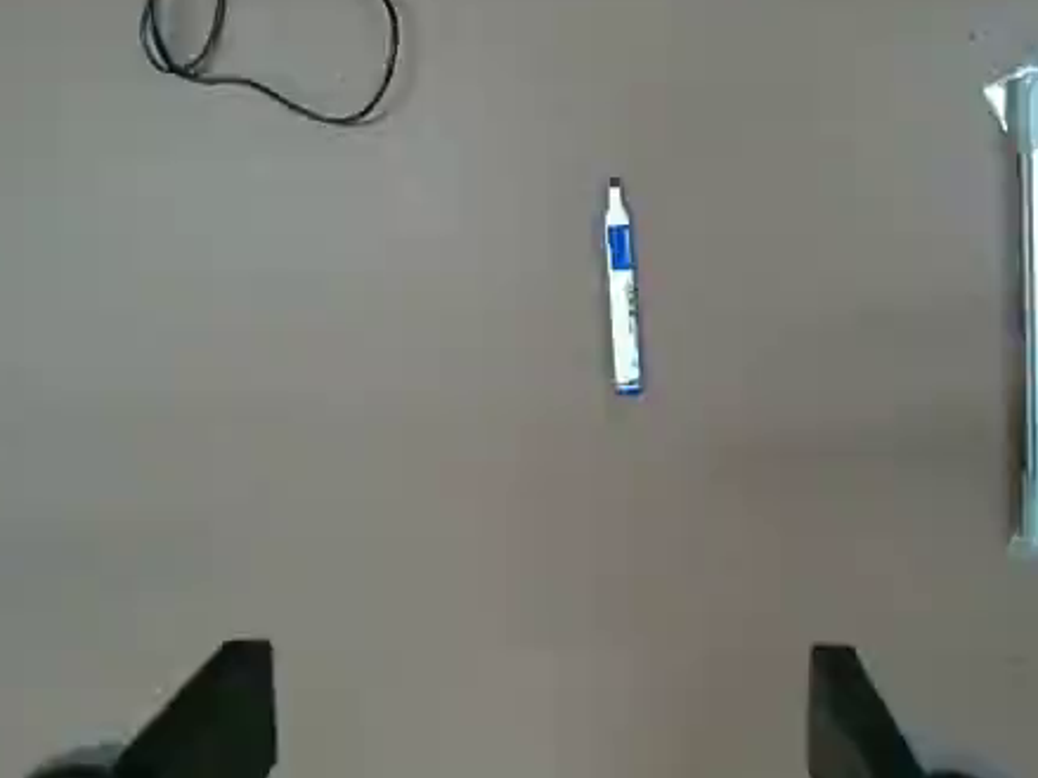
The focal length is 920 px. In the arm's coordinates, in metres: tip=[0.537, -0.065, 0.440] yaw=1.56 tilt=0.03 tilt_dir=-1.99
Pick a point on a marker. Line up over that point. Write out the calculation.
Marker: at (620, 228)
Where the gripper would land: (615, 363)
Gap right in the image ≈ 0.003 m
Gap up in the image ≈ 0.085 m
Image right, in the arm's axes = (cos(yaw), sin(yaw)) = (cos(1.56), sin(1.56)) = (0.011, 1.000)
Image up, in the arm's axes = (-sin(yaw), cos(yaw)) = (-1.000, 0.011)
Move = gap right * image right + gap up * image up = 0.003 * (0.011, 1.000) + 0.085 * (-1.000, 0.011) = (-0.085, 0.004) m
New position = tip + move = (0.537, -0.065) + (-0.085, 0.004) = (0.452, -0.061) m
Length of the move = sqrt((-0.085)^2 + 0.004^2) = 0.085 m
Lined up to begin with (within 0.02 m)? 0.085 >= 0.02, so no
